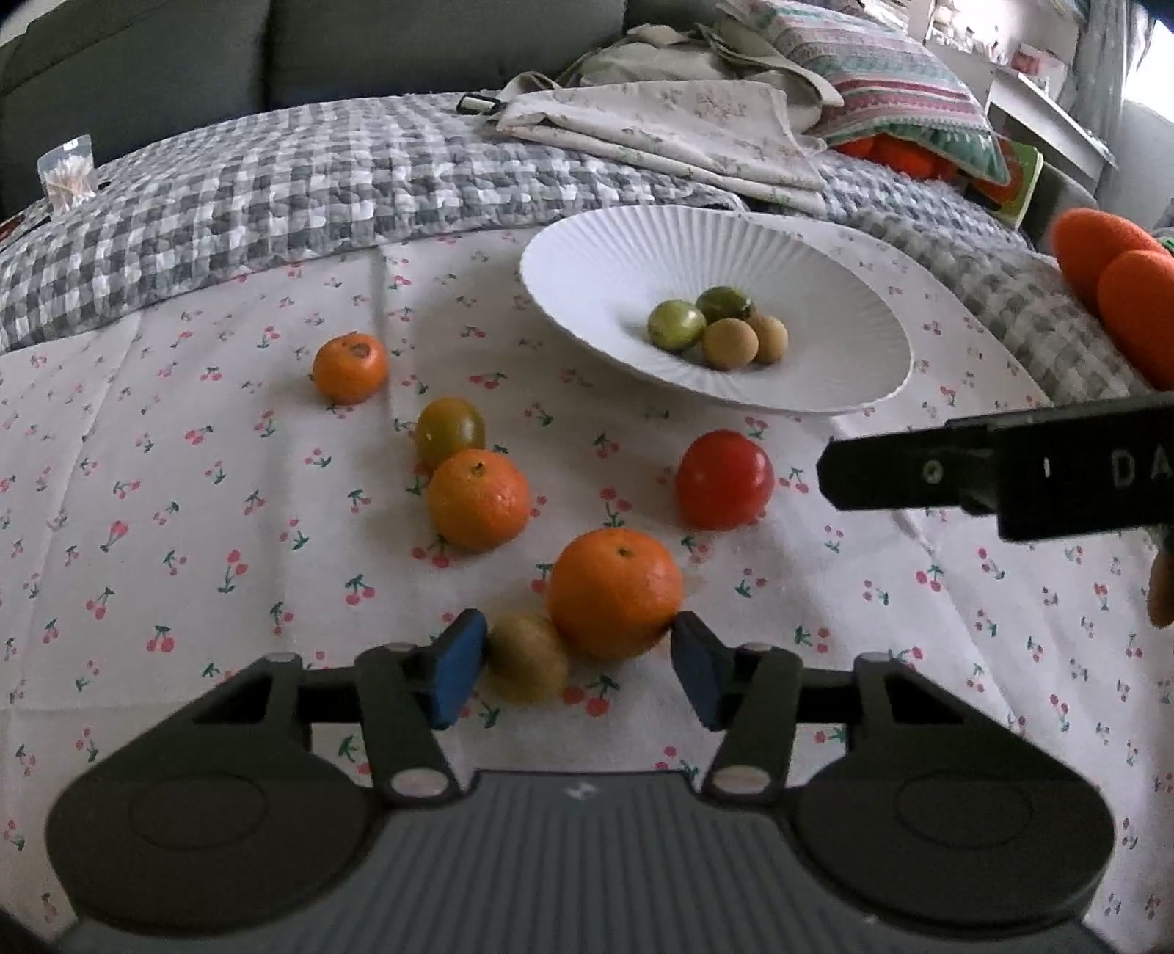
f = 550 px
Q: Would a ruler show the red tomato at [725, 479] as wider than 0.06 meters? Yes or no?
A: No
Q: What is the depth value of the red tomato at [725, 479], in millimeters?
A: 198 millimeters from the camera.
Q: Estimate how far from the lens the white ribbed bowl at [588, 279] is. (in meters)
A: Around 0.292 meters.
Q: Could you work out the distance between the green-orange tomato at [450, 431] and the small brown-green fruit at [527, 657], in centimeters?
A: About 9.9 centimeters.
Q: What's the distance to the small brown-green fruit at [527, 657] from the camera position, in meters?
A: About 0.151 meters from the camera.
